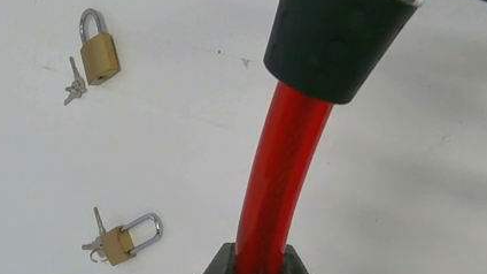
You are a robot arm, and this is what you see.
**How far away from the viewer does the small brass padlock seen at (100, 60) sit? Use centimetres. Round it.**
~36 centimetres

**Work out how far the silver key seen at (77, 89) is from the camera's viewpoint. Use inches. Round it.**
~16 inches

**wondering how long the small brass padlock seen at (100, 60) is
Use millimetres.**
~64 millimetres

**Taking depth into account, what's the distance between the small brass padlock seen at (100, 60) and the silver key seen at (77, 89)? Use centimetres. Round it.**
~6 centimetres

